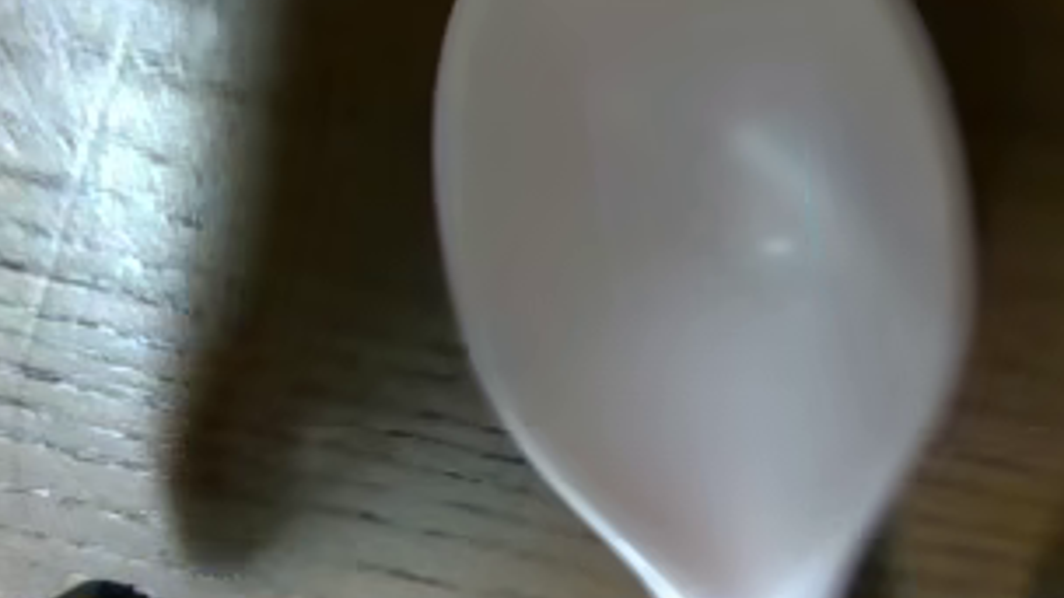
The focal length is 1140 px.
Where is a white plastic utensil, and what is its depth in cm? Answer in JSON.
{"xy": [701, 190], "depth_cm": 7.4}
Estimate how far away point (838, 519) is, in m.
0.088
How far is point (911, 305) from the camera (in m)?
0.077
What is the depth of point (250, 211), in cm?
8.3
